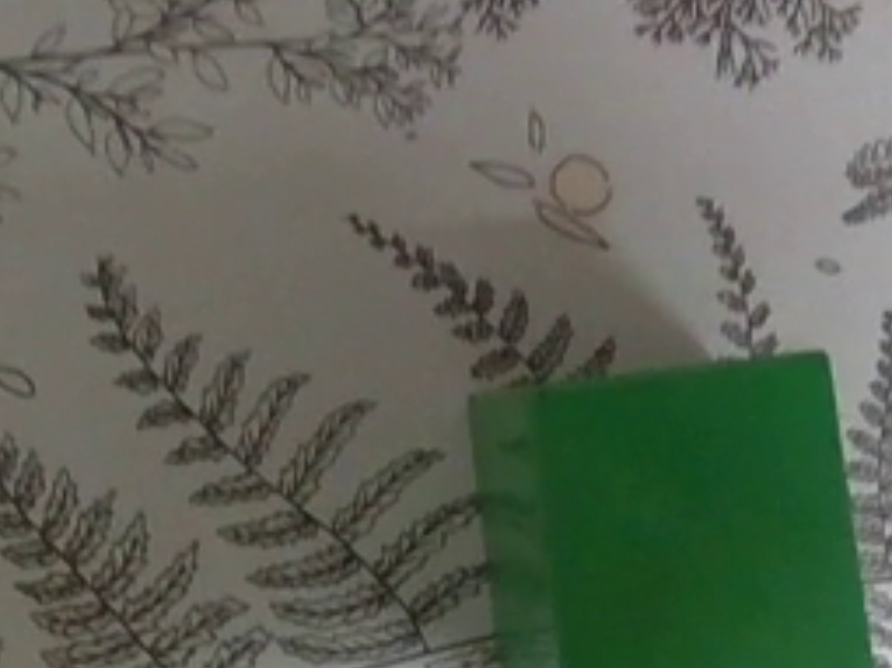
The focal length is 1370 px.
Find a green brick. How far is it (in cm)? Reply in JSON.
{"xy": [676, 578], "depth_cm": 13.0}
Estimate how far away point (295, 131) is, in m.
0.159
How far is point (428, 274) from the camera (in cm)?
16.1
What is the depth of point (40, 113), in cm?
15.2
